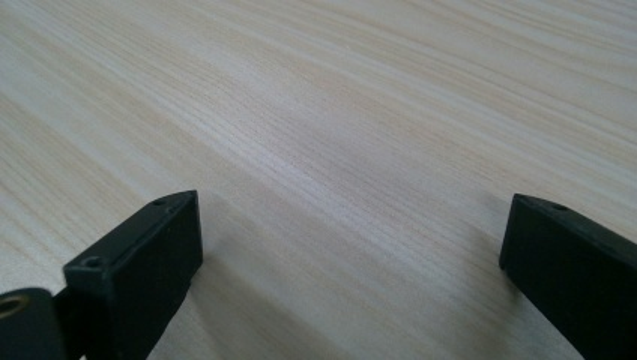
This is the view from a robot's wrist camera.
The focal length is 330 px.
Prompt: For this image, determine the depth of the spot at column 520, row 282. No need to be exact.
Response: Close to 8 centimeters.

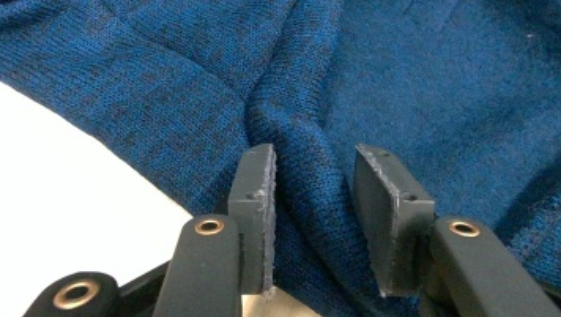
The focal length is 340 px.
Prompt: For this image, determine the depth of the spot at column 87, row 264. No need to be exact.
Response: Close to 11 centimeters.

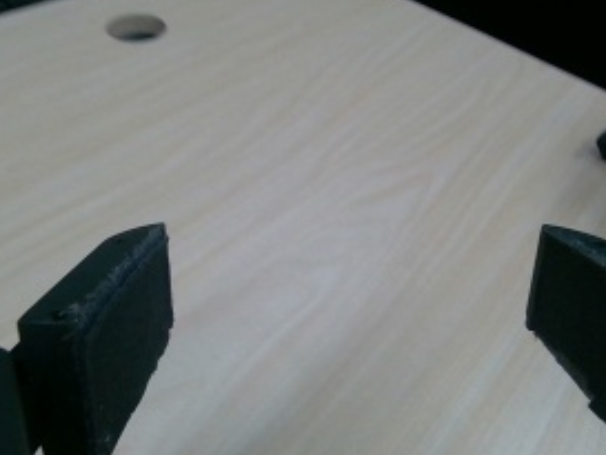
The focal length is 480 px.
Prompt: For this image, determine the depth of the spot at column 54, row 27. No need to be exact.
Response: Close to 40 centimeters.

